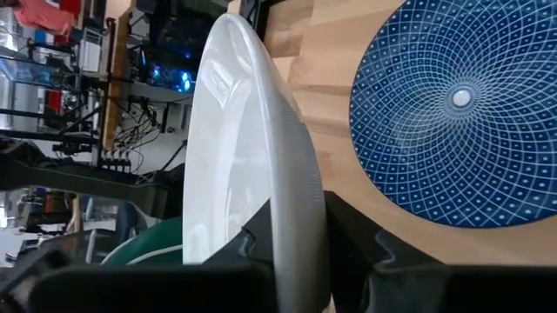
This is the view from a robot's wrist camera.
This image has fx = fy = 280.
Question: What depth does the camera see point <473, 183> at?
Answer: 0.222 m

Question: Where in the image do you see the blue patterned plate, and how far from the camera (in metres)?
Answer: <457, 113>, 0.238 m

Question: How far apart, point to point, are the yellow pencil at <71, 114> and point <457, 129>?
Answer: Not in this picture

